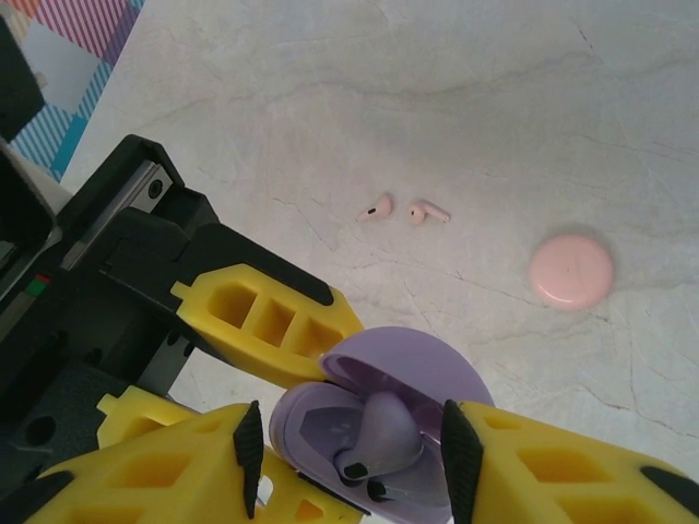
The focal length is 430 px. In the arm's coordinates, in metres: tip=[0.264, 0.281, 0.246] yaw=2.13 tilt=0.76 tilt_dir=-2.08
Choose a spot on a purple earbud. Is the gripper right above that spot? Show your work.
Purple earbud: at (389, 439)
Spot straight below the gripper: (359, 421)
Error right in the image ≈ 0.007 m
Error up in the image ≈ -0.003 m
Image right, in the arm's axes = (cos(yaw), sin(yaw)) = (cos(2.13), sin(2.13)) = (-0.531, 0.848)
Image up, in the arm's axes = (-sin(yaw), cos(yaw)) = (-0.848, -0.531)
Move = error right × image right + error up × image up = 0.007 × (-0.531, 0.848) + (-0.003) × (-0.848, -0.531) = (-0.001, 0.008) m
Target = tip + move = (0.264, 0.281) + (-0.001, 0.008) = (0.263, 0.289) m
Length of the move = √((-0.001)² + 0.008²) = 0.008 m
Lined up (within 0.02 m)? 0.008 < 0.02, so yes
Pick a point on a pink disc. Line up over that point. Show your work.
Pink disc: at (571, 270)
Spot straight below the gripper: (359, 421)
Error right in the image ≈ 0.057 m
Error up in the image ≈ 0.062 m
Image right, in the arm's axes = (cos(yaw), sin(yaw)) = (cos(2.13), sin(2.13)) = (-0.531, 0.848)
Image up, in the arm's axes = (-sin(yaw), cos(yaw)) = (-0.848, -0.531)
Move = error right × image right + error up × image up = 0.057 × (-0.531, 0.848) + 0.062 × (-0.848, -0.531) = (-0.083, 0.015) m
Target = tip + move = (0.264, 0.281) + (-0.083, 0.015) = (0.181, 0.296) m
Length of the move = √((-0.083)² + 0.015²) = 0.084 m
Lined up to begin with (within 0.02 m)? 0.084 ≥ 0.02, so no
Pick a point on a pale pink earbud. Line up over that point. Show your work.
Pale pink earbud: at (418, 210)
Spot straight below the gripper: (359, 421)
Error right in the image ≈ -0.043 m (as if seen from straight overhead; perspective puts the point's pixel right of the landing spot)
Error up in the image ≈ 0.119 m
Image right, in the arm's axes = (cos(yaw), sin(yaw)) = (cos(2.13), sin(2.13)) = (-0.531, 0.848)
Image up, in the arm's axes = (-sin(yaw), cos(yaw)) = (-0.848, -0.531)
Move = error right × image right + error up × image up = -0.043 × (-0.531, 0.848) + 0.119 × (-0.848, -0.531) = (-0.078, -0.100) m
Target = tip + move = (0.264, 0.281) + (-0.078, -0.100) = (0.186, 0.181) m
Length of the move = √((-0.078)² + (-0.100)²) = 0.127 m
Lined up to begin with (within 0.02 m)? 0.127 ≥ 0.02, so no
